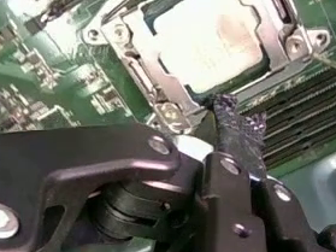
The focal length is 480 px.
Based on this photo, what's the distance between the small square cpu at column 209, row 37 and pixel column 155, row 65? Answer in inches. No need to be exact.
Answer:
1 inch.
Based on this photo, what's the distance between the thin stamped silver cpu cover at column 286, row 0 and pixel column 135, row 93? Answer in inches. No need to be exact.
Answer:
3 inches.
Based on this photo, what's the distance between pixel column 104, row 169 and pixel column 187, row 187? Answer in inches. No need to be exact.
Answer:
1 inch.
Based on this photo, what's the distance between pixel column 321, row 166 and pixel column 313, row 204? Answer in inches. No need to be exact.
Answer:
1 inch.
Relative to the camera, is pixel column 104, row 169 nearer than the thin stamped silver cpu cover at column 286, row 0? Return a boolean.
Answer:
True
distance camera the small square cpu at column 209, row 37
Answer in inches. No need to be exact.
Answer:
9 inches.
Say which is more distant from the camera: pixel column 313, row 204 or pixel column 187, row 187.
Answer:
Pixel column 313, row 204.
